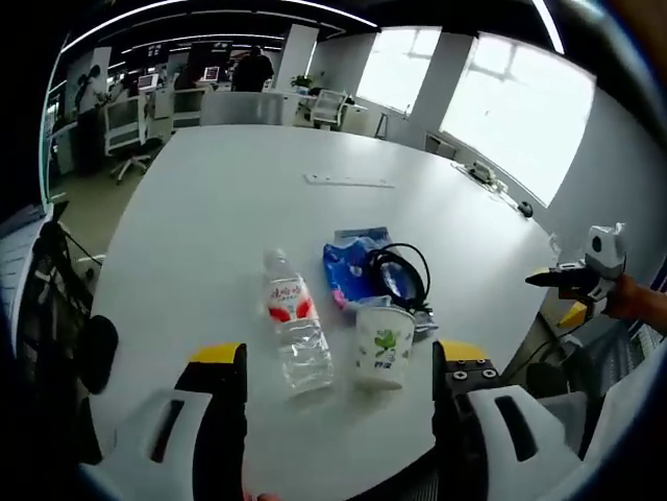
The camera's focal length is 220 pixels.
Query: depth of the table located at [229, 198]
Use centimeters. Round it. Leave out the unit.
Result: 40
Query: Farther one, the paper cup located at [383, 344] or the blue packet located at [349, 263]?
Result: blue packet
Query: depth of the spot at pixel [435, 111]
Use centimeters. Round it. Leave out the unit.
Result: 245
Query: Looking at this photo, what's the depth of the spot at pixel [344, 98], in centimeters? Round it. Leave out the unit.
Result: 282
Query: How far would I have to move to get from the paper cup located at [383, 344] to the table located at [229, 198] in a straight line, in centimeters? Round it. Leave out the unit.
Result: 38
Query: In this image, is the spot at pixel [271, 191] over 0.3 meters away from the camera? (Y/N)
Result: Y
